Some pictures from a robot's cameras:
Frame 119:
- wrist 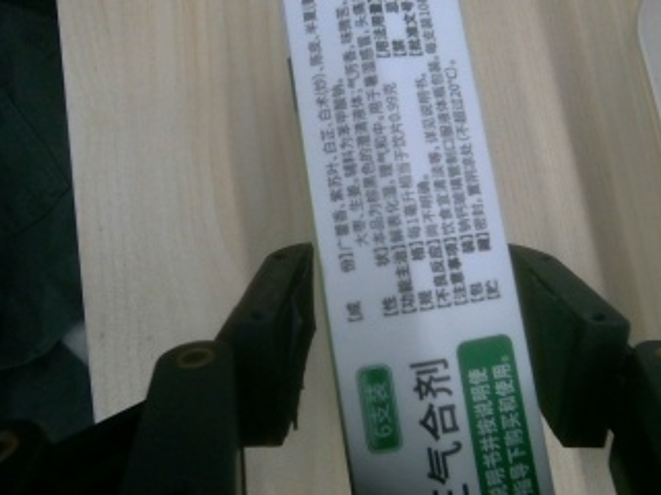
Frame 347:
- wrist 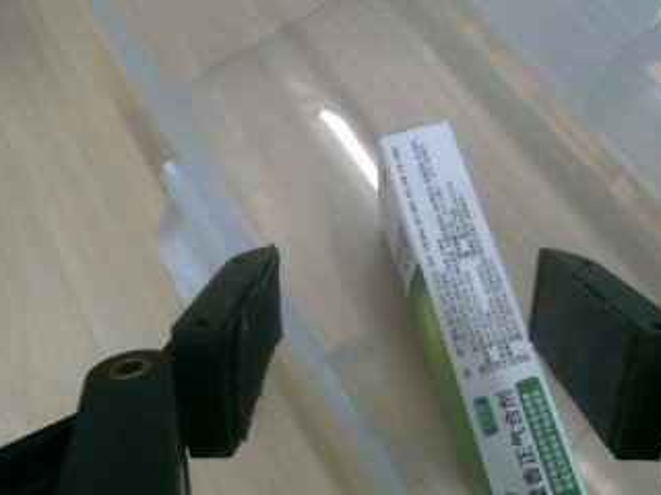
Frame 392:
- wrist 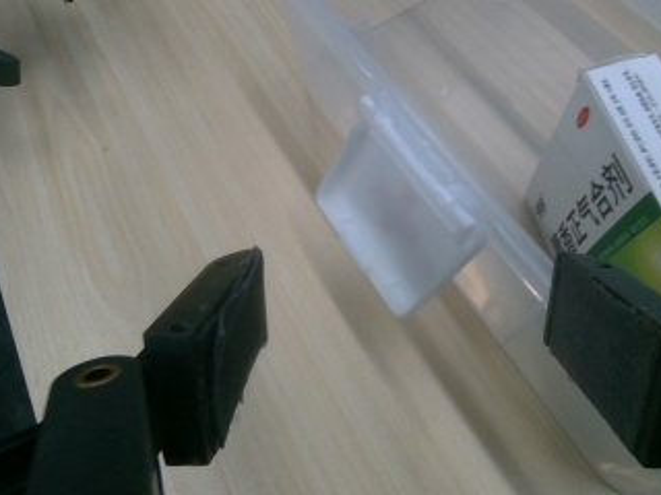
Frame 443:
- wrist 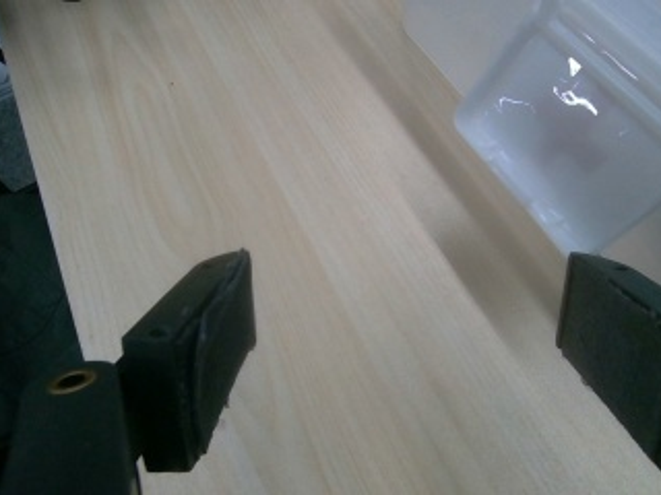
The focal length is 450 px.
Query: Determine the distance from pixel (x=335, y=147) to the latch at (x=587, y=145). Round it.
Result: About 12cm, straight-line.
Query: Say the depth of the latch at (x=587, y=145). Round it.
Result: The latch at (x=587, y=145) sits about 13cm away.
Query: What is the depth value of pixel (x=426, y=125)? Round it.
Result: Depth: 22cm.
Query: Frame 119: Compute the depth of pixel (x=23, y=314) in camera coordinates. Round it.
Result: It's 22cm away.
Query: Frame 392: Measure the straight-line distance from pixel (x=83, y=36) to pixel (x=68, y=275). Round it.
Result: Roughly 19cm in a straight line.
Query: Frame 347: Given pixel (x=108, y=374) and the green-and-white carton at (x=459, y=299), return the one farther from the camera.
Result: The green-and-white carton at (x=459, y=299), by depth.
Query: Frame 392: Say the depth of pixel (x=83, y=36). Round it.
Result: It's 33cm away.
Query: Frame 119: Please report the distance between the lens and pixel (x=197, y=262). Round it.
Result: Somewhere near 16cm.
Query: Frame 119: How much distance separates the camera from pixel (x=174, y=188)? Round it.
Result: Maybe 16cm.
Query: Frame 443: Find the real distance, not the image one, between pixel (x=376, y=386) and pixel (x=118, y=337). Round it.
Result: Straight line: 11cm.
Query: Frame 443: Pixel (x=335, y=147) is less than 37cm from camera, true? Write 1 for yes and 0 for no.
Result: 1
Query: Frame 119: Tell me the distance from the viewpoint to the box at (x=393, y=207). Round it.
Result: Depth: 6cm.
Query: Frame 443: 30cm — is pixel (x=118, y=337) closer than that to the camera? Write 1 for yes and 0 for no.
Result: 1
